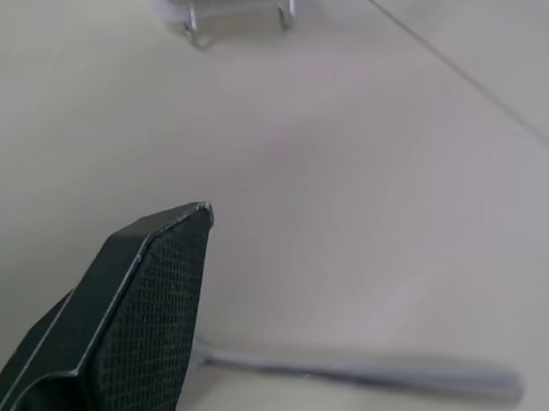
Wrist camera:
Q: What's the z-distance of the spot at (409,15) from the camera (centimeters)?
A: Around 34.6 cm.
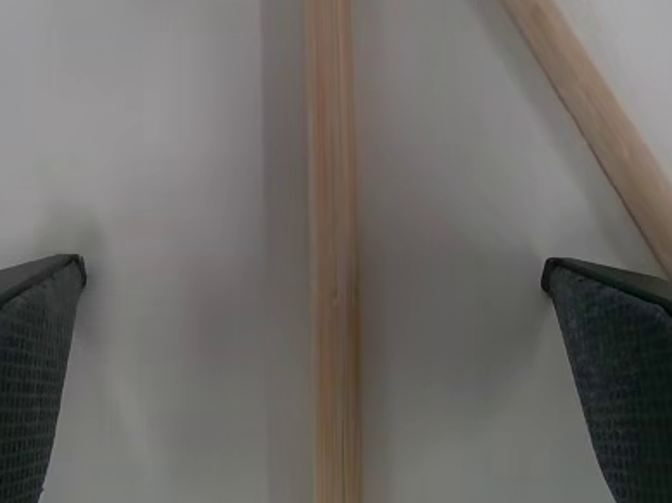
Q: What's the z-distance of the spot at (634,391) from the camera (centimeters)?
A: Around 8.2 cm.
